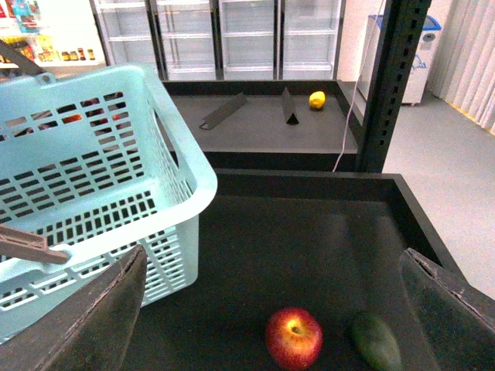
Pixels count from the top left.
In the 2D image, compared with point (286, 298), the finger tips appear higher.
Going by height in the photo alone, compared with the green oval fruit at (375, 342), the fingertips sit higher.
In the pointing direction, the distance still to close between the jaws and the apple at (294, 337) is 18.5 cm.
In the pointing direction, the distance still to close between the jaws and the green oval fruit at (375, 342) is 18.9 cm.
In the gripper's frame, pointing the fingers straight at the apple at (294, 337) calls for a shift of 5.5 cm right and 31.5 cm down.
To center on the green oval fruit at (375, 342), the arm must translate right.
